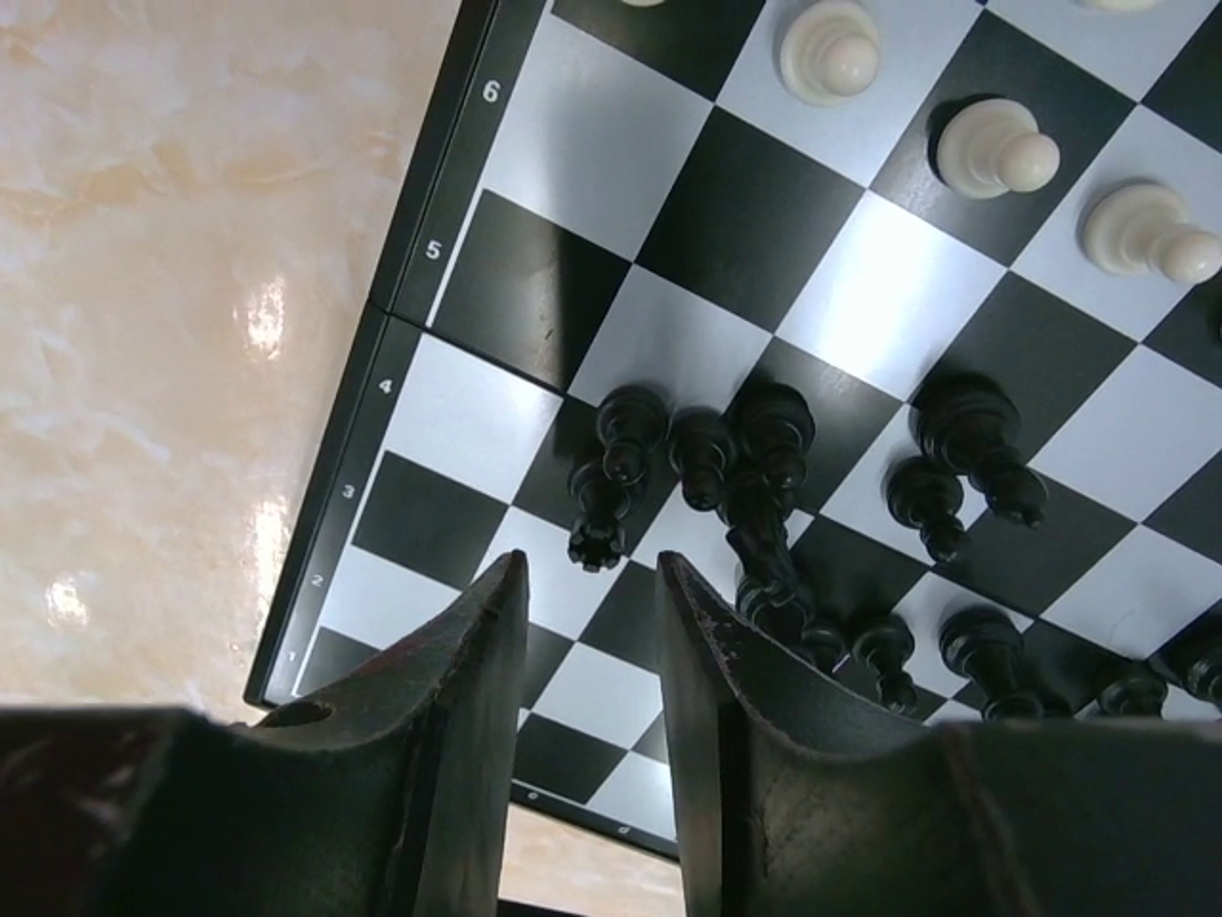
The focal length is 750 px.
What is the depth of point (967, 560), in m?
0.173
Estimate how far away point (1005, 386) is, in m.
0.151
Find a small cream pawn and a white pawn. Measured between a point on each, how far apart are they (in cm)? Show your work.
Small cream pawn: at (829, 48), depth ≈ 11.9 cm
White pawn: at (995, 151), depth ≈ 12.0 cm
Difference in the image plane ≈ 3.2 cm
Depth difference = 12.0 - 11.9 = 0.1 cm
Distance = √(difference in the image plane² + depth difference²) = √(3.2² + 0.1²) = 3.2 cm
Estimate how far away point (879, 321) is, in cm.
14.6
